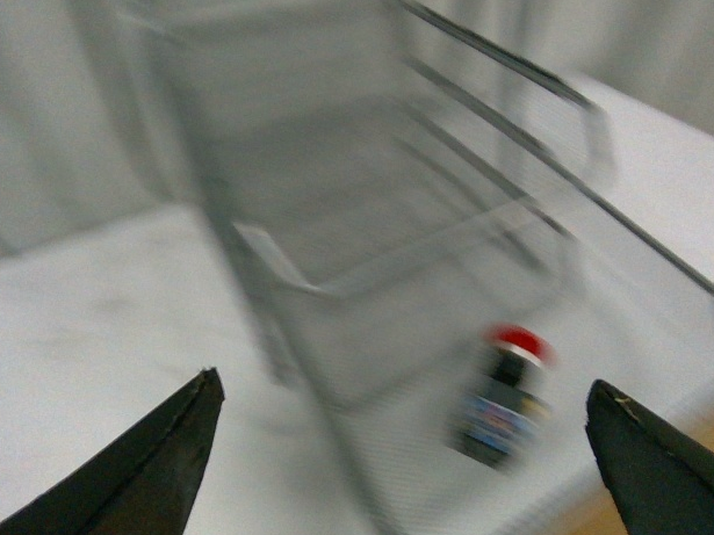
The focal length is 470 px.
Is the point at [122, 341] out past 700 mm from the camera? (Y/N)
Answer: N
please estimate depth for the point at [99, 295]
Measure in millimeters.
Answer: 437 mm
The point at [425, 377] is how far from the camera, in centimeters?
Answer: 37.0 cm
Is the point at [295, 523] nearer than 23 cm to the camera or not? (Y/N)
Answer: N
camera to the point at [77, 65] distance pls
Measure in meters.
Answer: 0.394 m
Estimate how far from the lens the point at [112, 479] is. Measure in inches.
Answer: 2.6 in
